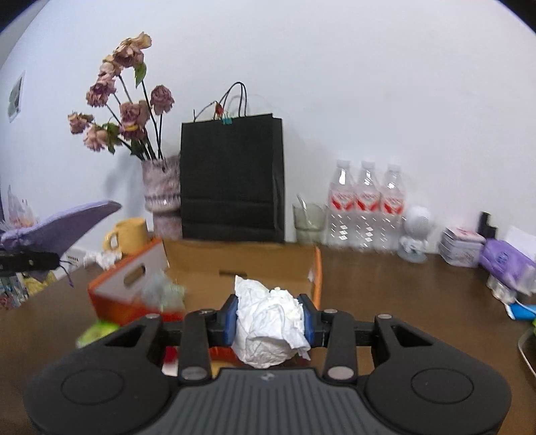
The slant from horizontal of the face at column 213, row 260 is 89 degrees.
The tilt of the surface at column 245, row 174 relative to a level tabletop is 87 degrees.
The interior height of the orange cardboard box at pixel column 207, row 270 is 71 mm.
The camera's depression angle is 15 degrees.
